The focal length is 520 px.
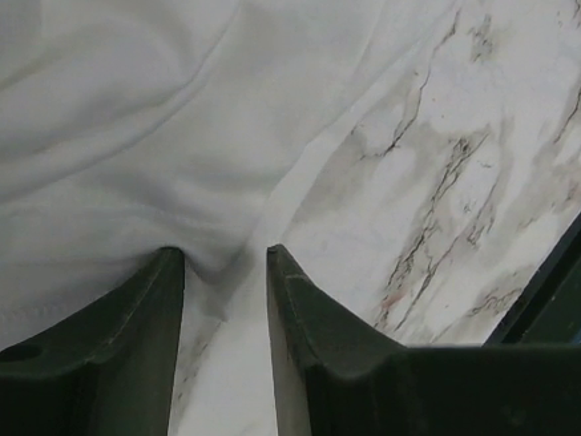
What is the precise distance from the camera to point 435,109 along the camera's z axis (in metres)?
0.191

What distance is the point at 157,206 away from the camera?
13.6cm

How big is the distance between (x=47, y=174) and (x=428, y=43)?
0.128m

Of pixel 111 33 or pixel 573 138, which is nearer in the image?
pixel 111 33

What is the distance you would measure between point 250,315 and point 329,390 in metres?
0.136

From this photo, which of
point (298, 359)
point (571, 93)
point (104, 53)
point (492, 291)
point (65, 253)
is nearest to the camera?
point (298, 359)

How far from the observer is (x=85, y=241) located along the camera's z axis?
5.05 inches

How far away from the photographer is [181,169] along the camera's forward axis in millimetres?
134

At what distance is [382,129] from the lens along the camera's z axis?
0.589 feet

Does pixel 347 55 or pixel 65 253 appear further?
pixel 347 55

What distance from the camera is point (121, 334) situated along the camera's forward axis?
0.082 meters

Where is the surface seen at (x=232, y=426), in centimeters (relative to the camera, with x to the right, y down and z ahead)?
(-2.2, 7.8, 19.7)

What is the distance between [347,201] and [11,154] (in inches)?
4.40

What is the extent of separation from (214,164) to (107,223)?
3.2 cm

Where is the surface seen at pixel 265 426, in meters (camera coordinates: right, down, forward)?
(-0.010, 0.082, 0.208)

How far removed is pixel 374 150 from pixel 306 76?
47 millimetres

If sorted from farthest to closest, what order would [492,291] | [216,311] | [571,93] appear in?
[492,291]
[571,93]
[216,311]

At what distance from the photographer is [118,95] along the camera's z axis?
4.36 inches

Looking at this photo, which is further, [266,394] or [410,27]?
[266,394]

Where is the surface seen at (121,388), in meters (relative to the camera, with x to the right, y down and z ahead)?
(-0.023, 0.024, 0.071)

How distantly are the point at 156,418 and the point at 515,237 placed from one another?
21.0cm

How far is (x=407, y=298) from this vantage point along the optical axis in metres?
0.228

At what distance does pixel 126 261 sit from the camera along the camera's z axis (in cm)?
13.7
